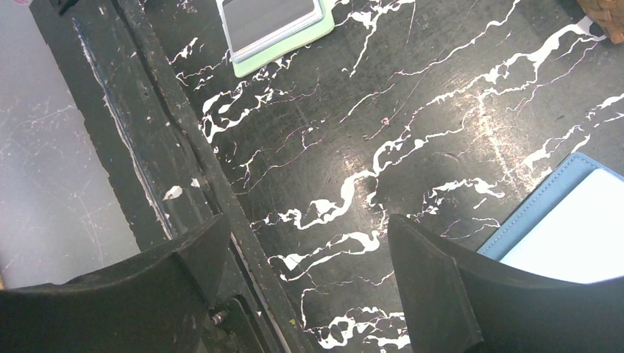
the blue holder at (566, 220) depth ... 20.8 centimeters
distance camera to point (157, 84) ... 35.5 centimeters
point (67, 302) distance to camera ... 5.1 centimeters
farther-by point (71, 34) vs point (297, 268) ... 9.8 centimeters
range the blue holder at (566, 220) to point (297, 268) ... 21.2 centimeters
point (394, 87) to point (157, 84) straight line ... 26.2 centimeters
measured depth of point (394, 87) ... 25.5 centimeters
